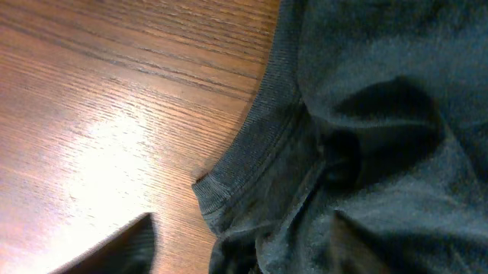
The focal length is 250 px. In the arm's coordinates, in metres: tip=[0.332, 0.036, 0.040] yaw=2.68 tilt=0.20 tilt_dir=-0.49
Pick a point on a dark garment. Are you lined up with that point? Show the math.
Dark garment: pixel (361, 141)
Spot straight below the gripper: (260, 162)
Offset right in the image ≈ 0.049 m
Offset up in the image ≈ 0.019 m
Image right, in the arm's axes = (cos(yaw), sin(yaw)) = (cos(2.68), sin(2.68)) = (-0.895, 0.445)
Image up, in the arm's axes = (-sin(yaw), cos(yaw)) = (-0.445, -0.895)
Move = offset right * image right + offset up * image up = 0.049 * (-0.895, 0.445) + 0.019 * (-0.445, -0.895) = (-0.052, 0.005) m
Goal = tip + move = (0.332, 0.036) + (-0.052, 0.005) = (0.280, 0.041) m
Length of the move = sqrt((-0.052)^2 + 0.005^2) = 0.052 m
Lined up (within 0.02 m)? 0.052 >= 0.02, so no
